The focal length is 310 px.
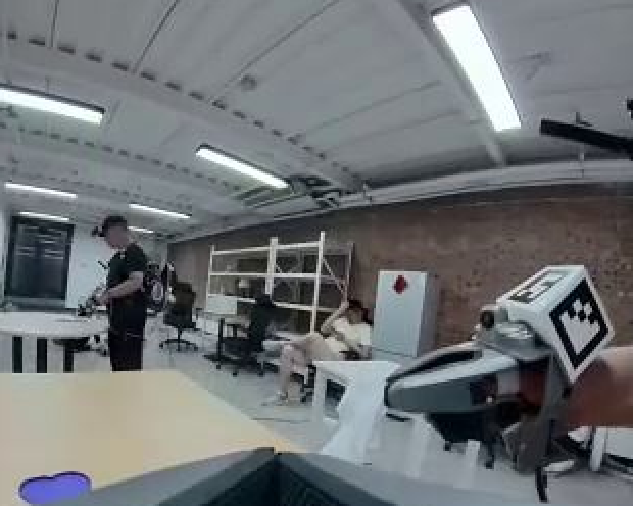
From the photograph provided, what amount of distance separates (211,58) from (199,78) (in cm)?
31.9

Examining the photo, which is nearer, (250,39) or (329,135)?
(250,39)

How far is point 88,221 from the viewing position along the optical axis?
16.368 ft

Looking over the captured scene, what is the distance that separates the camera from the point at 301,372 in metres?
3.313

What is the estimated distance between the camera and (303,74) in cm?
248.9

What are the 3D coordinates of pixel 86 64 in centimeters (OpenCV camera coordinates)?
(-182.9, -167.5, 199.9)

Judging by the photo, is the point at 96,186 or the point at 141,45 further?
the point at 96,186

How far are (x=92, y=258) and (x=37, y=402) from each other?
575.6 centimetres

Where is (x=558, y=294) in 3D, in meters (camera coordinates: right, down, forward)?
(0.189, 0.026, 0.211)

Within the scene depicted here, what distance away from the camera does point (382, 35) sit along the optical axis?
1997 mm

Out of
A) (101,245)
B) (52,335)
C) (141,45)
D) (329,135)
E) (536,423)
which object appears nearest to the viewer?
(536,423)

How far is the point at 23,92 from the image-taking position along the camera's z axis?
1.765 meters

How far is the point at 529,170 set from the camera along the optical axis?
2.870 metres

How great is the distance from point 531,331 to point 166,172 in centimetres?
506.5

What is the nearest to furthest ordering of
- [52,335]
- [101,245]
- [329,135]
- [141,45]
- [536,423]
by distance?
[536,423] < [52,335] < [141,45] < [329,135] < [101,245]

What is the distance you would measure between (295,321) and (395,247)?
1.991 metres

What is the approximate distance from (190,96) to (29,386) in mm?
2853

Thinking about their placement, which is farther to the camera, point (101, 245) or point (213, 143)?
point (101, 245)

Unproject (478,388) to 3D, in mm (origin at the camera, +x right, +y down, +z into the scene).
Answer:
(127, 99, 211)

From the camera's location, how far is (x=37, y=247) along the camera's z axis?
14.728ft

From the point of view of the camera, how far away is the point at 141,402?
2.545 ft

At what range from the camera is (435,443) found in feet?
8.099

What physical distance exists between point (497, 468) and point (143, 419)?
2.817 meters
